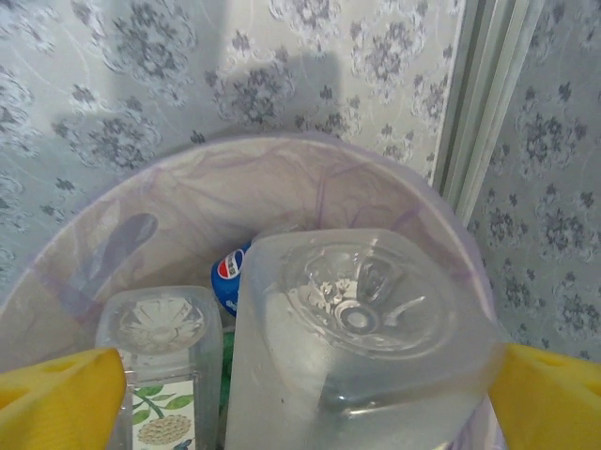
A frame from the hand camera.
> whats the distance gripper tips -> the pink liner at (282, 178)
19.8 centimeters.
